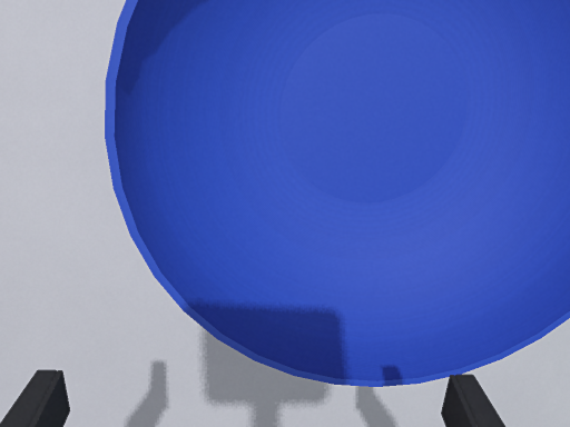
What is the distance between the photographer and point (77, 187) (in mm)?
228

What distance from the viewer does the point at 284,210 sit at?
233mm

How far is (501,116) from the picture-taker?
22.5 cm

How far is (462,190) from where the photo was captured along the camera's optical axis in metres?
0.237

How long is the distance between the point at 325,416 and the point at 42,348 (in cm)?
15.2

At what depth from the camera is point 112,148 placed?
165 millimetres

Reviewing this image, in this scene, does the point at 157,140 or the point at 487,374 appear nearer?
the point at 157,140

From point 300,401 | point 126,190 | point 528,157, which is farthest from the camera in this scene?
point 300,401

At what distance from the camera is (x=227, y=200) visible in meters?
0.220

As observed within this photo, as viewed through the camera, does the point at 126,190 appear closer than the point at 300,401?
Yes

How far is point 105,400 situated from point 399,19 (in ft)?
0.765

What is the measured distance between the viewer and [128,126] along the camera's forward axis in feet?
0.575

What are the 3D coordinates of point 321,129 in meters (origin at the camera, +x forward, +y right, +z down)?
(0.223, 0.015, -0.036)

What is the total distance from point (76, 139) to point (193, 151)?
0.054 m

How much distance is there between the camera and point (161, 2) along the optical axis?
166 mm

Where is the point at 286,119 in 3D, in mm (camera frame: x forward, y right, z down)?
(220, 1, -40)

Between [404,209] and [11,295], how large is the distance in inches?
7.39
